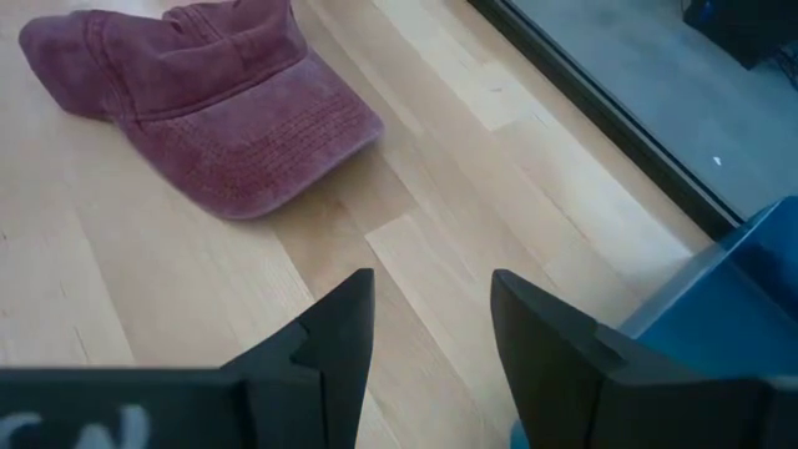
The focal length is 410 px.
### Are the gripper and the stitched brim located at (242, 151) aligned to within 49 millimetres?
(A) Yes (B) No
(B)

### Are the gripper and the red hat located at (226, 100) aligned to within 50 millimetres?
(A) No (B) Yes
(A)

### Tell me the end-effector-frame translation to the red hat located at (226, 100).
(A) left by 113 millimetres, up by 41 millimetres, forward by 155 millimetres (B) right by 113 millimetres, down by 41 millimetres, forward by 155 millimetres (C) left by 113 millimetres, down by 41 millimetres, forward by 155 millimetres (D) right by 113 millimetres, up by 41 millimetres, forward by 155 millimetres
(A)

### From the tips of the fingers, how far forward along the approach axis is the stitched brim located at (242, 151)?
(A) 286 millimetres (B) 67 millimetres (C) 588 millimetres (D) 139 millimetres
(D)

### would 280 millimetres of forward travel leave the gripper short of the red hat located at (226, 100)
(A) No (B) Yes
(A)

